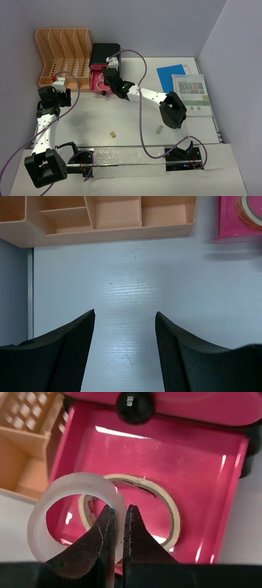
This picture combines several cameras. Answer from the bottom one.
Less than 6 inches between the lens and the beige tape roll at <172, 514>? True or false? false
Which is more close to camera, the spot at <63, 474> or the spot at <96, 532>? the spot at <96, 532>
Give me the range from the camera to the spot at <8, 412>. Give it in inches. 13.3 inches
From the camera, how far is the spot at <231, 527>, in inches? 12.3 inches
